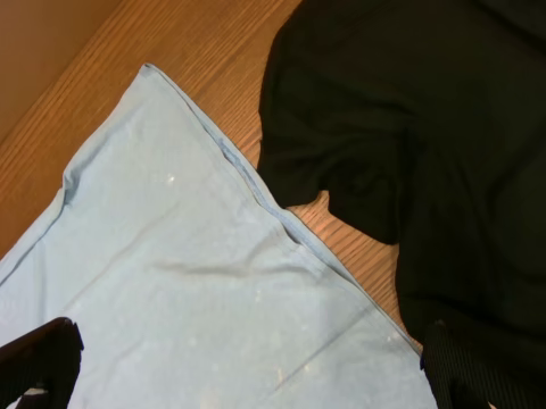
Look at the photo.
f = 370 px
**Question:** Let me know the depth of the spot at (472, 205).
**Answer:** 33.6 cm

**Question:** i need the depth for the spot at (494, 197)
**Answer:** 34.7 cm

**Question:** Determine the distance from the spot at (180, 319) to the spot at (472, 205).
**Answer:** 31.6 cm

**Question:** Estimate depth: the spot at (319, 283).
**Answer:** 38.2 cm

**Question:** Estimate the camera's range to the spot at (317, 69).
**Answer:** 38.8 cm

**Question:** farther from camera: the spot at (424, 48) than the spot at (114, 227)? Yes or no?
**Answer:** No

**Question:** How far from the camera would you say the spot at (180, 319) is?
**Answer:** 40.7 cm

